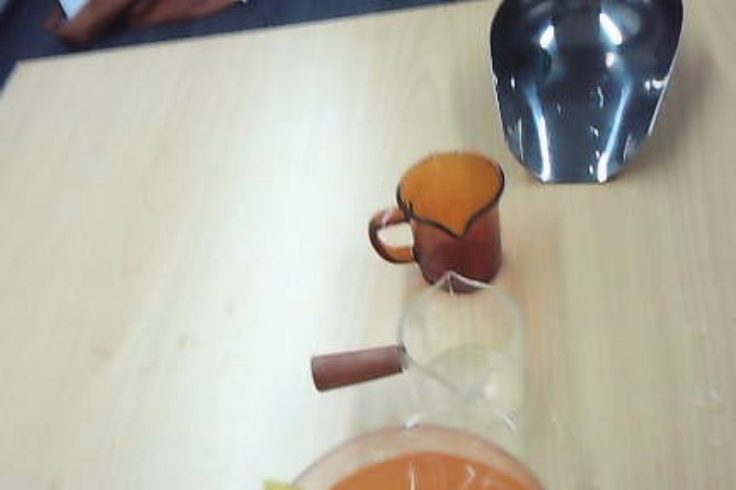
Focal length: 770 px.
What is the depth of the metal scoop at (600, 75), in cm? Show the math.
True span ≈ 11.9 cm
Opposite edges: (491, 37), (661, 96)
Span in the image = sqrt((661 - 491)^2 + (96 - 37)^2) = 180 px
Depth = focal length * true span / span in the image = 770 * 11.9 / 180 = 50.9 cm
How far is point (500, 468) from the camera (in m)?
0.184
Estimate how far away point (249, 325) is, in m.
0.475
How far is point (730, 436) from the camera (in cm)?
37.1
